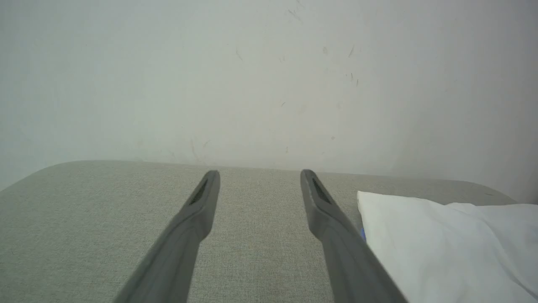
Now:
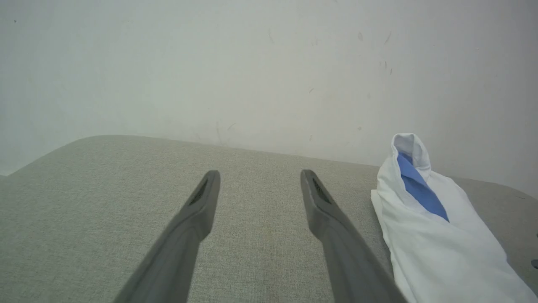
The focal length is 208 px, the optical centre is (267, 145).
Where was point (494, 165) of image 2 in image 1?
[463, 163]
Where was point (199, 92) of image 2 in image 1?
[171, 112]
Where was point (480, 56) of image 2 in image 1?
[439, 63]
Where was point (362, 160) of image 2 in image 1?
[338, 168]
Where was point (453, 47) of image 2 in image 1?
[413, 56]
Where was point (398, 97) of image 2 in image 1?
[366, 105]
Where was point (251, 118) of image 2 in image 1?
[226, 134]
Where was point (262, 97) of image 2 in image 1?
[235, 113]
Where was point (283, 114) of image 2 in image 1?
[258, 129]
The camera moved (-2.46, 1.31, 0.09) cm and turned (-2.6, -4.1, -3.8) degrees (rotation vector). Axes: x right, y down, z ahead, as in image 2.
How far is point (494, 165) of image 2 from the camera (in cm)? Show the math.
Same point in image 1: (463, 163)
Lens distortion: too large to triangulate
Depth by eye ≈ 60.2 cm
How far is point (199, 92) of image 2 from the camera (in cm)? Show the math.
Same point in image 1: (171, 112)
Lens distortion: small
With the camera's turn undone = (171, 112) rotated by (2.6, 4.1, 3.8) degrees = (190, 98)
Shift in x = 190 - 199 = -9 px, too small to triangulate
Depth by eye ≈ 53.4 cm
